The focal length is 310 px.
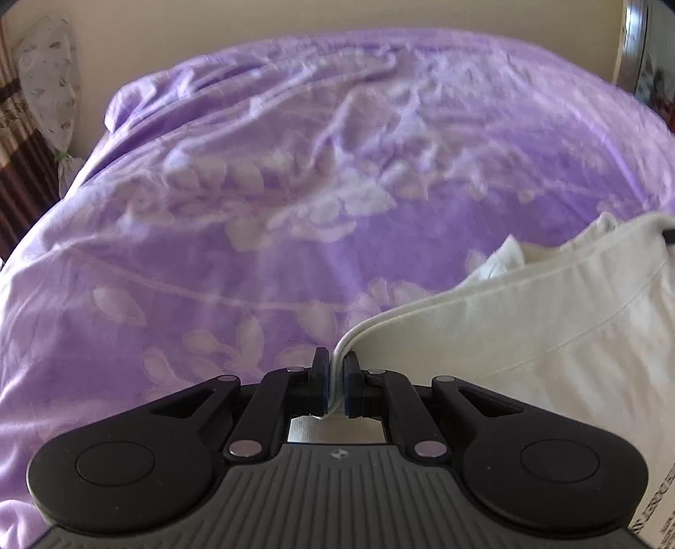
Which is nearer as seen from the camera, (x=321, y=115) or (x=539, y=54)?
(x=321, y=115)

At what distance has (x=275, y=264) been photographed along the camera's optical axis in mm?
209

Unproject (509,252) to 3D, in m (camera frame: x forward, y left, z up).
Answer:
(0.180, -0.111, 0.019)

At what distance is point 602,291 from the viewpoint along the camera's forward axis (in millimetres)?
167

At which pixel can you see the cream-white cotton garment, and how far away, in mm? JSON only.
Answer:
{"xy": [548, 330], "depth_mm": 159}

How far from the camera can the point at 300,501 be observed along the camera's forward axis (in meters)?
0.045

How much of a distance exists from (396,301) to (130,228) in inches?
7.70

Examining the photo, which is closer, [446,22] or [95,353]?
[95,353]

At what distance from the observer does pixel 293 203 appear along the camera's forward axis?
0.241m

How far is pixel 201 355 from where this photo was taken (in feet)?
0.525

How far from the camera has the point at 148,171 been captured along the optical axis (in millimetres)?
226

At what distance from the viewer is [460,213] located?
0.227 m

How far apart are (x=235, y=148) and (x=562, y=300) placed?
0.950ft

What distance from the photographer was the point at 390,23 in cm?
121.0

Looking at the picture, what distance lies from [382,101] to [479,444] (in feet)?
1.320

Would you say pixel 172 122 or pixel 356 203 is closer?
pixel 356 203

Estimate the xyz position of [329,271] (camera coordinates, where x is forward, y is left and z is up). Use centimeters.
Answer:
(20.3, 0.6, 0.7)

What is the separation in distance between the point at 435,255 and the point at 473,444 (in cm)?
16.1
